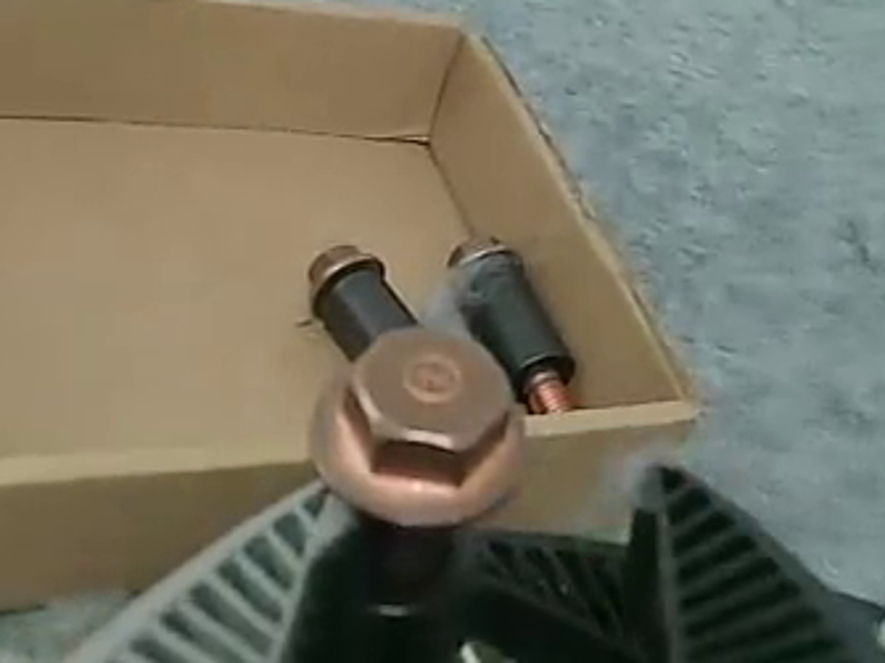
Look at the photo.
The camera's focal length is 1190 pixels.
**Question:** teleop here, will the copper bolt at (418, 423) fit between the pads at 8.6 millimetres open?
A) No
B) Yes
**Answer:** A

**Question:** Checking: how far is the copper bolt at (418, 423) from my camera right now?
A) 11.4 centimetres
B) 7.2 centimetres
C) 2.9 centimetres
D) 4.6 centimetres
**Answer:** A

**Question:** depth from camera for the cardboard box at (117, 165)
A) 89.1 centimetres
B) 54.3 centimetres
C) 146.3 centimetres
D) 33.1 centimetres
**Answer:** D

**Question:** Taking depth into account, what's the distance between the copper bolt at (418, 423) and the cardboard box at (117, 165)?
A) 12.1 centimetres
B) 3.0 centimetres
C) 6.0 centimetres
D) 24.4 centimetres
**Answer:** D

